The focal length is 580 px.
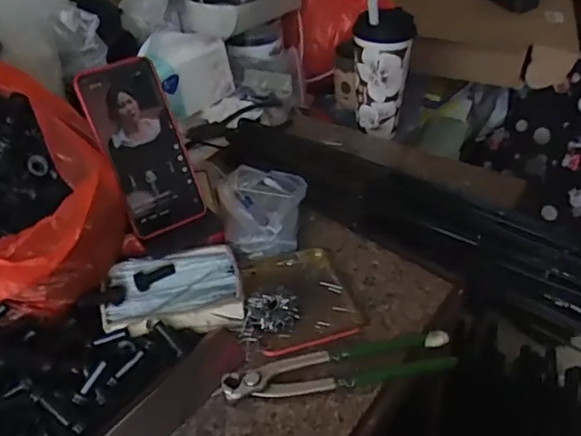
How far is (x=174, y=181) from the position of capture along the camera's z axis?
0.578 meters

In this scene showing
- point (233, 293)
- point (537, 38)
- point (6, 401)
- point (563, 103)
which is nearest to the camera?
point (6, 401)

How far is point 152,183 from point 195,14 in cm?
40.6

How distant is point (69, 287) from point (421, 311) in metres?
0.321

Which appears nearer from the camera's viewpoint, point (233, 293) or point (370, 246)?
point (233, 293)

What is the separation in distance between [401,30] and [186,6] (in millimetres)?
318

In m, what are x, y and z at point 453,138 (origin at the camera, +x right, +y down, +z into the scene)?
(0.322, -0.157, 1.155)

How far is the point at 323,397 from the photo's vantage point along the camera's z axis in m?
0.482

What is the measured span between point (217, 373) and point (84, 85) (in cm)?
28.6

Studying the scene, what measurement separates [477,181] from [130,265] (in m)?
0.414

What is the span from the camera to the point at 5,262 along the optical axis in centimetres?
44.5

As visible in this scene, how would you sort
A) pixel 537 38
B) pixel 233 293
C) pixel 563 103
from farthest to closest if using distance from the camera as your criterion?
1. pixel 563 103
2. pixel 537 38
3. pixel 233 293

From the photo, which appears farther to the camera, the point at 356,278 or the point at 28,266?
the point at 356,278

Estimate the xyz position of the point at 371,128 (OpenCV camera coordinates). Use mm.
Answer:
(125, -136, 895)

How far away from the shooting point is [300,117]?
86.4 centimetres

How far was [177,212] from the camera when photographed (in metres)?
0.578

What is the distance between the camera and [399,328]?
53.5cm

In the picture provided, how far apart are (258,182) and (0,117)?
0.275 meters

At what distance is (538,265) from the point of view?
1.914 feet

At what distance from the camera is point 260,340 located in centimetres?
53.1

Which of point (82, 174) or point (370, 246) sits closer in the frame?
point (82, 174)

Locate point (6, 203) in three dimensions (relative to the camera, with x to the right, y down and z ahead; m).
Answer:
(-0.244, -0.012, 0.503)

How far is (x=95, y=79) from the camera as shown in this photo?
53.8cm
